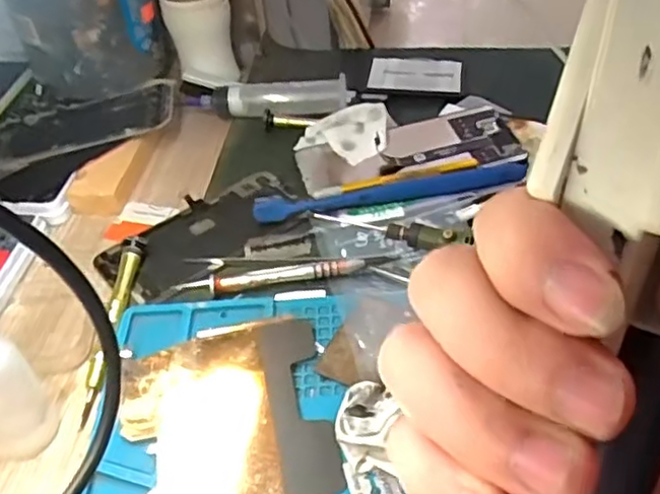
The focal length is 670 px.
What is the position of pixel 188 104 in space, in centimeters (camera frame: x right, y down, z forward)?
(-11.4, -11.6, 55.4)

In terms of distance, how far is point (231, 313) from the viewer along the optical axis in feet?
1.292

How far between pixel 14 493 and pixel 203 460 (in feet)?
0.308

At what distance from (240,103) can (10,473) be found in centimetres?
31.1

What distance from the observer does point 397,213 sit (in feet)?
1.420

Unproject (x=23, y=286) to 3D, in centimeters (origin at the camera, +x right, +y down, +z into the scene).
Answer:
(-18.9, 2.5, 42.4)

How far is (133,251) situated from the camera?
0.423 metres

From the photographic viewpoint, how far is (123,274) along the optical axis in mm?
414

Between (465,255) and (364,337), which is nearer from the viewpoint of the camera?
(465,255)

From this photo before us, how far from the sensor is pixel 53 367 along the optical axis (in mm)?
379

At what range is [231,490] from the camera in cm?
31.1

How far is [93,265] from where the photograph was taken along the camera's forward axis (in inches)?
17.28

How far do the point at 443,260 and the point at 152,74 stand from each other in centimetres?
48.7

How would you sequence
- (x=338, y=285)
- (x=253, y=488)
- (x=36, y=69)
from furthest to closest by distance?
(x=36, y=69) > (x=338, y=285) > (x=253, y=488)

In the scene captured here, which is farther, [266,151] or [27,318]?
[266,151]

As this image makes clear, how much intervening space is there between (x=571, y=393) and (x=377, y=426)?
0.674 feet

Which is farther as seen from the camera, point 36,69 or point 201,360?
point 36,69

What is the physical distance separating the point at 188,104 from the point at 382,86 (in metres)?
0.160

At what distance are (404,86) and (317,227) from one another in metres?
0.179

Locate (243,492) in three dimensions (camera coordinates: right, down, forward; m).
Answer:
(-0.040, 0.114, 0.310)

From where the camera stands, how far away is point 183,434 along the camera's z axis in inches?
13.10

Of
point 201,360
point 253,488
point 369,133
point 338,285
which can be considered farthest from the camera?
point 369,133

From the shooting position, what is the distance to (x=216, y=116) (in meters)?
0.546
